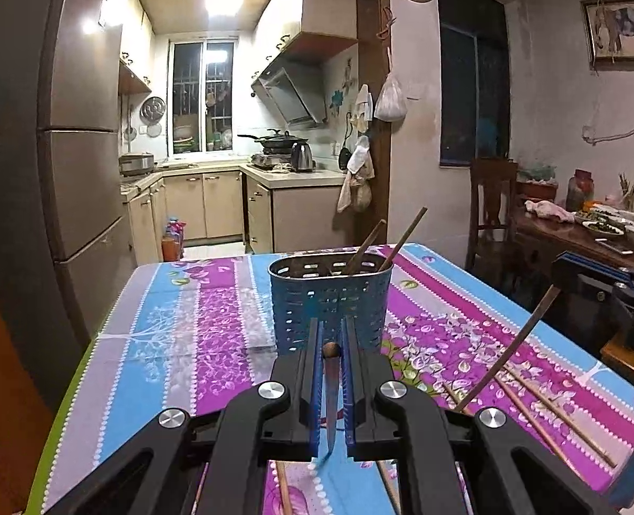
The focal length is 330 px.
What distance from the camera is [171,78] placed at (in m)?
2.936

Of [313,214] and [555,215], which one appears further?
[313,214]

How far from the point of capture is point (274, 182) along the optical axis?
5.838ft

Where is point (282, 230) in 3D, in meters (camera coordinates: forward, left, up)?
(1.882, 0.198, 0.157)

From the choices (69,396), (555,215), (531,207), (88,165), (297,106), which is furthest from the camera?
(297,106)

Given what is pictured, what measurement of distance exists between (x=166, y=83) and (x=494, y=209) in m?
3.412

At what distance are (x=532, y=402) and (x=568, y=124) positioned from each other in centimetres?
228.9

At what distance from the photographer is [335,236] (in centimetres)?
201.0

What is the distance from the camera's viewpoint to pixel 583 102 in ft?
4.815

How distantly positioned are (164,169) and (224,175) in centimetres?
63.0

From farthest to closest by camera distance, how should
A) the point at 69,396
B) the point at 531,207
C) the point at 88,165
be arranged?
the point at 531,207
the point at 88,165
the point at 69,396

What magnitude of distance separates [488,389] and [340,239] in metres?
1.692

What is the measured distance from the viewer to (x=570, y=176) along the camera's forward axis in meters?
1.723

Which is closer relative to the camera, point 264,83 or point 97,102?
point 97,102

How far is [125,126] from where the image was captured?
9.228 feet

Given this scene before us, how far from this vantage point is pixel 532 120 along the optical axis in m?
1.924

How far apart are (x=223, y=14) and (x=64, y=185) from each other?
2762 mm

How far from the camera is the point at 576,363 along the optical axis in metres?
0.370

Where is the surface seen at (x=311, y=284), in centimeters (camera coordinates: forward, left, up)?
(36.8, 0.6, -3.1)

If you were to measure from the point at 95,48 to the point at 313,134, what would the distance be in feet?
6.771

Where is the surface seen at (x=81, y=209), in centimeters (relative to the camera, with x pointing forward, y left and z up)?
(78.9, 71.7, 13.5)

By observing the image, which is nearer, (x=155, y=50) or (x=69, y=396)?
(x=69, y=396)

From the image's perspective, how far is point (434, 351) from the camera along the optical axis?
0.450 metres
